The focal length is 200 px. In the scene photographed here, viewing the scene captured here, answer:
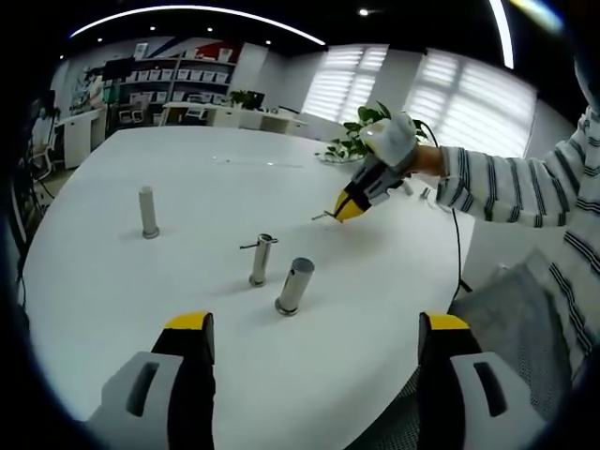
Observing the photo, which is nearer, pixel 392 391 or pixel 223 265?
pixel 392 391

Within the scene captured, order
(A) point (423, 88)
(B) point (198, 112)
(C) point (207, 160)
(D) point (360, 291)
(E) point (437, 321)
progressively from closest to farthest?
(E) point (437, 321) → (D) point (360, 291) → (C) point (207, 160) → (A) point (423, 88) → (B) point (198, 112)

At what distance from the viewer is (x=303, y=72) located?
3606mm

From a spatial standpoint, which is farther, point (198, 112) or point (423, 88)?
point (198, 112)

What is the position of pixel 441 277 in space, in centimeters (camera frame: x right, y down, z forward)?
(27.0, 10.2, 34.8)

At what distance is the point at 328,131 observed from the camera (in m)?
3.27

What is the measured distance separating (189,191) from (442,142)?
2.59 m

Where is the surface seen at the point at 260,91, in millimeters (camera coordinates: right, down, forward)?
(-1395, -3643, 4214)

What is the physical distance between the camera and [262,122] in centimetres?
358.0

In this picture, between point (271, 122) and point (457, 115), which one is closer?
point (457, 115)

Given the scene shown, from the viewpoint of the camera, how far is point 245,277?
211 millimetres

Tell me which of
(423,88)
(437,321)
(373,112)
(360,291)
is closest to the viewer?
(437,321)

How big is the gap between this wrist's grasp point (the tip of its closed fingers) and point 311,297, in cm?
10.5

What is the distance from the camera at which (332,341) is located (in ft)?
0.58

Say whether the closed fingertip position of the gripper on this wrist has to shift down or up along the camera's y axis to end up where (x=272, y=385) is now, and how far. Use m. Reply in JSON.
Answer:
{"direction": "down", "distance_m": 0.070}

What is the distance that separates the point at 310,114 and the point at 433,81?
2488mm

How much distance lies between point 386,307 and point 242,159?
0.52 m

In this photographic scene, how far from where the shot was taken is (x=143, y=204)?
0.17 meters

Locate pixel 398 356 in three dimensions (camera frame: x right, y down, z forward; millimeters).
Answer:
(98, 145, 176)

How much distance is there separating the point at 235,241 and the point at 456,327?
25.5cm

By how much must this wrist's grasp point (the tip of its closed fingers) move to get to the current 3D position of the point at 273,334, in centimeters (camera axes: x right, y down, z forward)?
(-4.1, 4.1, 5.0)

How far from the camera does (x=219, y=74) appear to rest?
3.34 m

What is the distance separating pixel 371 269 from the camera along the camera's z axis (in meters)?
0.30

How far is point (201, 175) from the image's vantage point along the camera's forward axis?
0.37 meters

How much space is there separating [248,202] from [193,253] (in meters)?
0.16

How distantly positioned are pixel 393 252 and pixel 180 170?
49.4 centimetres

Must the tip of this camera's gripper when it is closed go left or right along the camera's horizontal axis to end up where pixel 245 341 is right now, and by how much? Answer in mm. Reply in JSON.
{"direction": "left", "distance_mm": 64}
